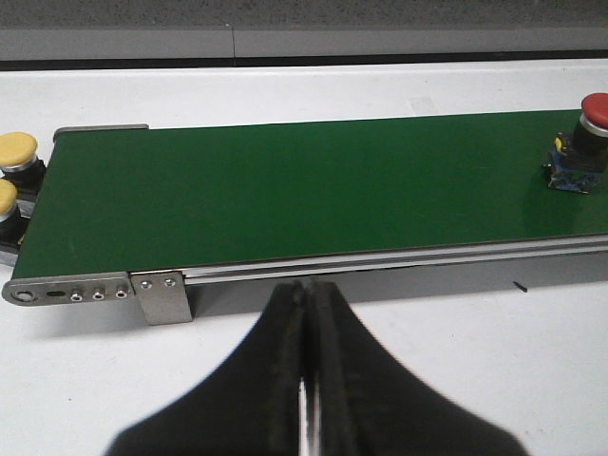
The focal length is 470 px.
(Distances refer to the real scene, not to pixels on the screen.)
line length the point at x=560, y=388 to the point at x=267, y=71 - 47 cm.
relative depth the point at x=21, y=51 wrt the point at x=108, y=428 - 25 cm.
distance camera to the point at x=560, y=388 - 35 cm.
the point at x=115, y=71 depth value - 58 cm.
